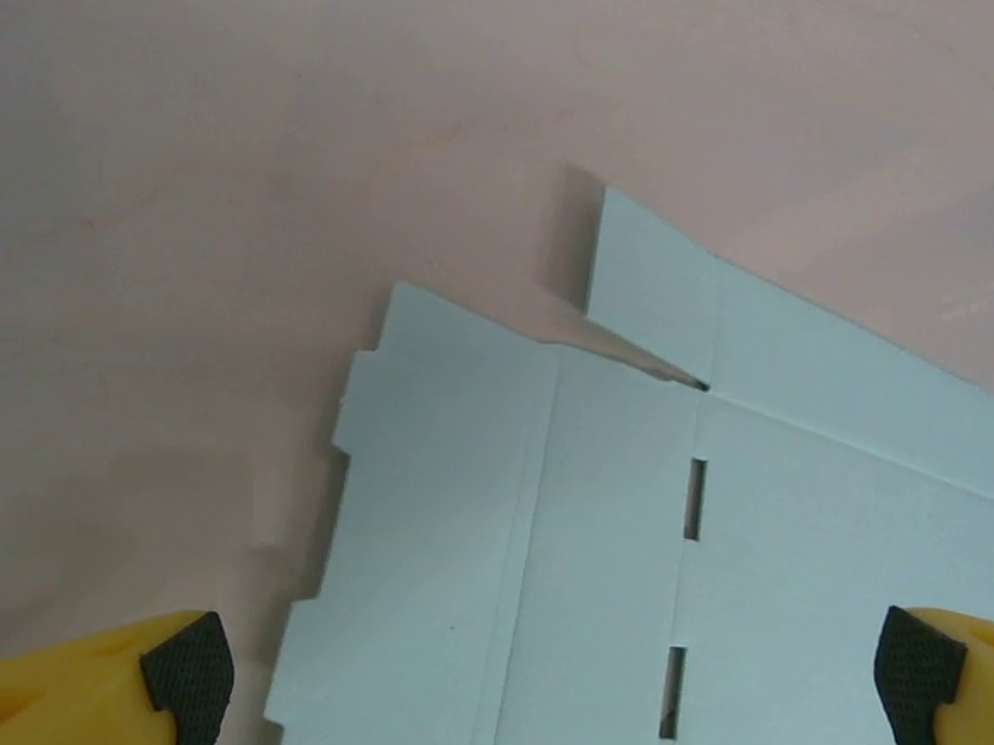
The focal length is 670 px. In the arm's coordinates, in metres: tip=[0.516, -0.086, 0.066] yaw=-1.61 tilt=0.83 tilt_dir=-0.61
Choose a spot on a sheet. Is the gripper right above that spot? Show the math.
Sheet: at (678, 566)
Spot straight below the gripper: (439, 615)
Error right in the picture ≈ 0.061 m
Error up in the picture ≈ 0.008 m
Picture right, in the arm's axes = (cos(yaw), sin(yaw)) = (cos(-1.61), sin(-1.61)) = (-0.039, -0.999)
Picture up, in the arm's axes = (-sin(yaw), cos(yaw)) = (0.999, -0.039)
Move = error right × picture right + error up × picture up = 0.061 × (-0.039, -0.999) + 0.008 × (0.999, -0.039) = (0.006, -0.061) m
Goal = tip + move = (0.516, -0.086) + (0.006, -0.061) = (0.522, -0.147) m
Distance to move = √(0.006² + (-0.061)²) = 0.061 m
Lined up (within 0.02 m)? 0.061 ≥ 0.02, so no
